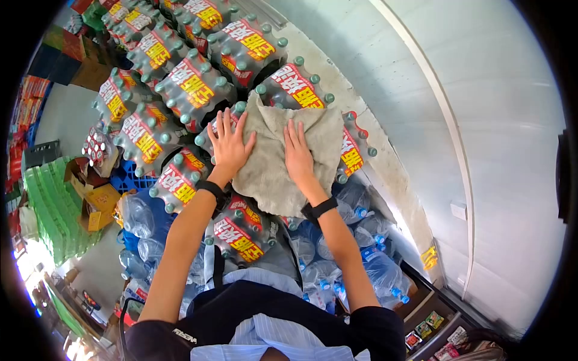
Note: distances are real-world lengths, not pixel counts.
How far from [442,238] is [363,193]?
0.702 metres

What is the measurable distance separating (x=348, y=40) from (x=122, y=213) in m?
1.268

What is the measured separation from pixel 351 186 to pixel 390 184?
11.08 inches

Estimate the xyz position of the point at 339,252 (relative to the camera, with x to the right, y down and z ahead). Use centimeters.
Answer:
(11.1, 16.3, 36.6)

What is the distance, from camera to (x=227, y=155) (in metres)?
0.424

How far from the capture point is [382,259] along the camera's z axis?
1.095 meters

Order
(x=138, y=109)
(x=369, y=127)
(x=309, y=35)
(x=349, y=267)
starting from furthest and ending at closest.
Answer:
(x=369, y=127), (x=309, y=35), (x=138, y=109), (x=349, y=267)

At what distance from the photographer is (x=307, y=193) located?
17.12 inches

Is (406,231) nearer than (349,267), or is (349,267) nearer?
(349,267)

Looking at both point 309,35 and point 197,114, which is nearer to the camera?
point 197,114

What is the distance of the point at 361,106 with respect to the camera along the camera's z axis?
690 millimetres

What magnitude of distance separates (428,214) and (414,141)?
1.926ft

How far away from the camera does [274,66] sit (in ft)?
1.679

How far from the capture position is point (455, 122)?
0.339 meters

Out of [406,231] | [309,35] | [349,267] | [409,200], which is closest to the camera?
[349,267]

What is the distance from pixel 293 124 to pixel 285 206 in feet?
0.710

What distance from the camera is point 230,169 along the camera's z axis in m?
0.409

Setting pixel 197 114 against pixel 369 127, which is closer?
pixel 197 114

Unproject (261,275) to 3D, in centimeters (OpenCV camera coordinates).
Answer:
(-6.3, 23.8, 40.2)

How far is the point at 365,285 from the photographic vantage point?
0.896 ft

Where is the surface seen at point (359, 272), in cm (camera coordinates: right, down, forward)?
(13.9, 18.4, 30.7)

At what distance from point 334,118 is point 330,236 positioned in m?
0.308

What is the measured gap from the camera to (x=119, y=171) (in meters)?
1.003
